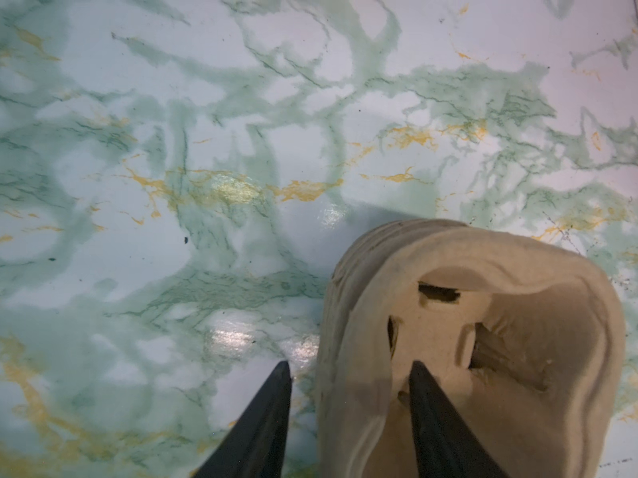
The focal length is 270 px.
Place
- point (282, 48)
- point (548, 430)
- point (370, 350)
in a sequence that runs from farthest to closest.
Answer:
point (282, 48)
point (548, 430)
point (370, 350)

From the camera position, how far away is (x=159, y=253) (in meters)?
0.150

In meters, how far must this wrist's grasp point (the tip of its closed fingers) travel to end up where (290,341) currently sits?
0.068

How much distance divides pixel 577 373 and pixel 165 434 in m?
0.196

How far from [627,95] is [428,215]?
0.160m

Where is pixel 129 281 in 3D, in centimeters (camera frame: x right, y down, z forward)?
(-9.6, 2.0, 15.1)

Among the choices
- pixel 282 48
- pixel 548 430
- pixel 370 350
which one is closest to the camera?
pixel 370 350

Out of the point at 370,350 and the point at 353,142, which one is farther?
the point at 353,142

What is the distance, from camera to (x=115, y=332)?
0.154 m

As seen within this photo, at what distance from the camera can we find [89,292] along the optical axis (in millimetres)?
151

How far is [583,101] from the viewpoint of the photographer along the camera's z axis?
0.150 metres

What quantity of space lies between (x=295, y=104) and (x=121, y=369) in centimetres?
15.9

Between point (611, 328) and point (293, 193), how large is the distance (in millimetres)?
145

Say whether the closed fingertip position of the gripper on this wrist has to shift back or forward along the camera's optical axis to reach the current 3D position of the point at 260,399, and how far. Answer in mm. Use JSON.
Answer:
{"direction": "back", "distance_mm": 18}

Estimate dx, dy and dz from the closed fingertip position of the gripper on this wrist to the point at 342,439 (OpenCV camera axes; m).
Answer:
(-0.003, 0.008, -0.018)

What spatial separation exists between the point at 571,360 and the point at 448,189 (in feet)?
0.309

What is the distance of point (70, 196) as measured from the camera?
0.146 meters

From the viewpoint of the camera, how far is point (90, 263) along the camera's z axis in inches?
5.89

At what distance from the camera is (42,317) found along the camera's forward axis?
0.151 m

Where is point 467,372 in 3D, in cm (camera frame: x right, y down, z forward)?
(7.3, 6.1, 12.7)

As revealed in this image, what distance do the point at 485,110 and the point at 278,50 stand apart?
0.410 feet

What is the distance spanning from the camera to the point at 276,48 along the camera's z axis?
0.141 metres

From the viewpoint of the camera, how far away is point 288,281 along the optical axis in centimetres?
15.5

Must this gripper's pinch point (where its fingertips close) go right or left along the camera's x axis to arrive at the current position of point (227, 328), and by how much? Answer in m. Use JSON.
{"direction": "left", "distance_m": 0.059}

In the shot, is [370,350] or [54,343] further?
[54,343]

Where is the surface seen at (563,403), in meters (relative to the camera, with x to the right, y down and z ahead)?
(0.092, 0.058, 0.095)

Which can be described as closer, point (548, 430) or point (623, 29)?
point (548, 430)
